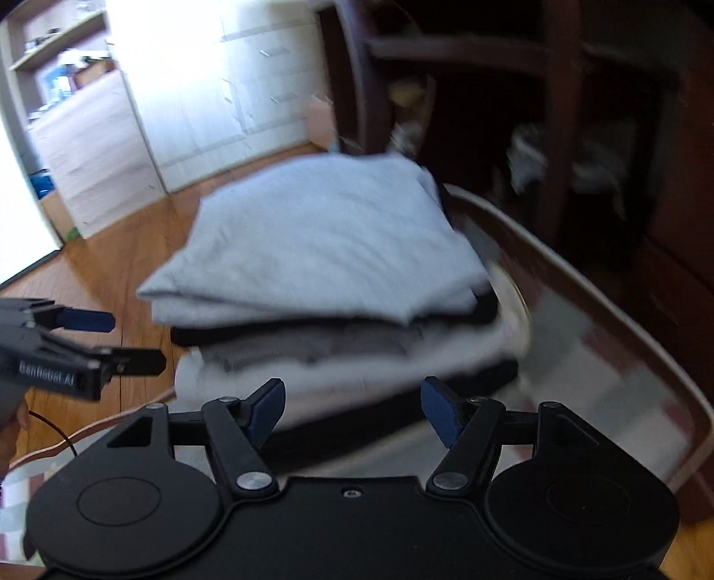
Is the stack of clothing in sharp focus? No, the stack of clothing appears noticeably blurred.
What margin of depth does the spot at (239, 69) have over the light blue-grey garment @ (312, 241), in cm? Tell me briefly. The spot at (239, 69) sits 74.7 centimetres further back.
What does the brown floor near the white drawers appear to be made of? Wooden boards
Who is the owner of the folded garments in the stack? The photo does not reveal who owns the garments.
